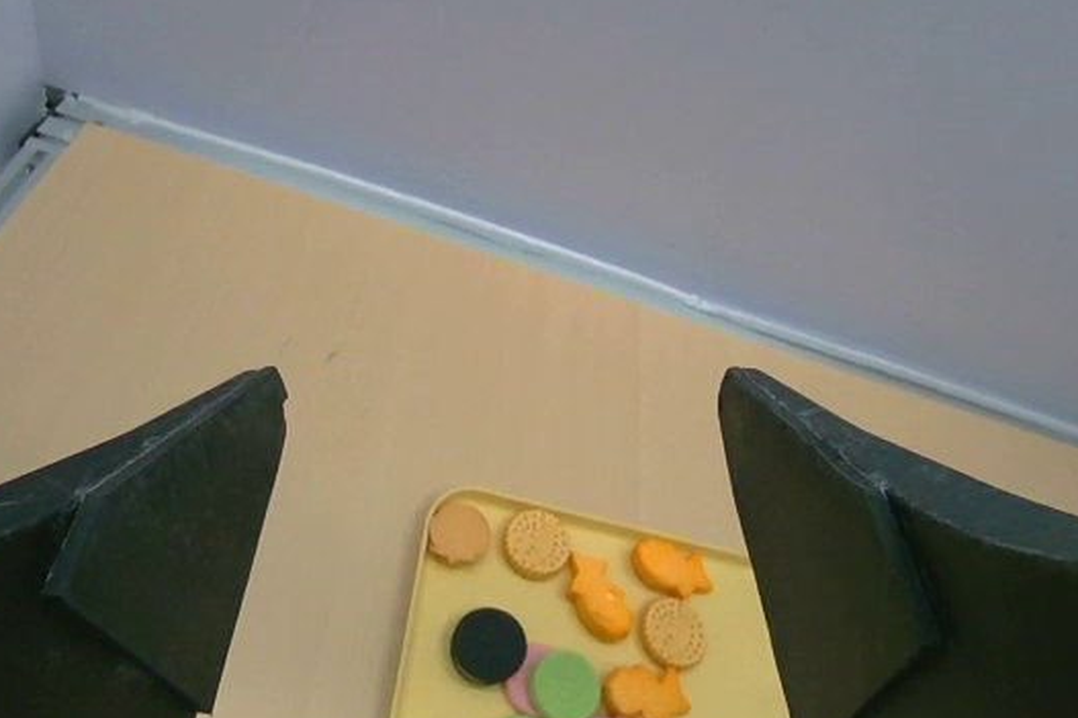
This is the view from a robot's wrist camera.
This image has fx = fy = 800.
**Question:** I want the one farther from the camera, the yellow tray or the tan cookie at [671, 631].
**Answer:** The tan cookie.

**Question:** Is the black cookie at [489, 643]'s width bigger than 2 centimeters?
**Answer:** Yes.

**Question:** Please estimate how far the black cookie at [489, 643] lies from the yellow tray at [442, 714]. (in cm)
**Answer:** 5 centimeters.

